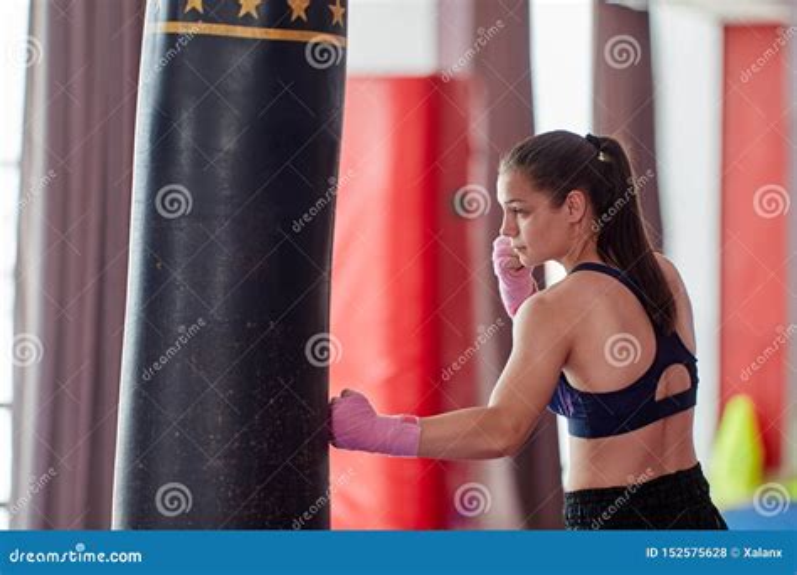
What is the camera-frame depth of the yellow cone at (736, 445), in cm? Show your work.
Opposite edges: (735, 394), (735, 506)
Physical span across the line of sight ~ 25.1 cm
Span in pixels = 506 - 394 = 112 px
Focal length ~ 2940 px
Depth = focal length * physical span / span in pixels = 2940 * 25.1 / 112 = 658.9 cm
